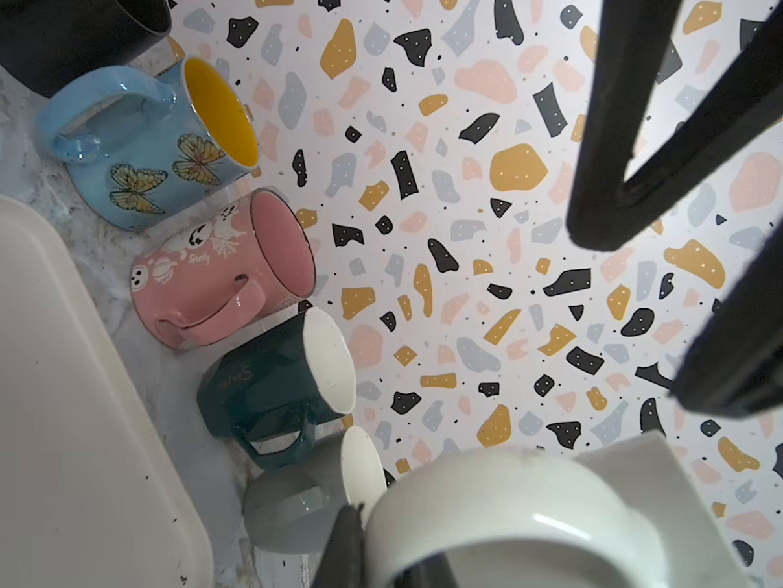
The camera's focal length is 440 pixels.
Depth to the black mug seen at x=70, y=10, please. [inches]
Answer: 11.1
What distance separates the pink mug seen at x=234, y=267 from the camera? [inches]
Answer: 11.9
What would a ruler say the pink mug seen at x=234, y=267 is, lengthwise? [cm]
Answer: 14.0
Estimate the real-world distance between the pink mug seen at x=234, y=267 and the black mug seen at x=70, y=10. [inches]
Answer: 7.3
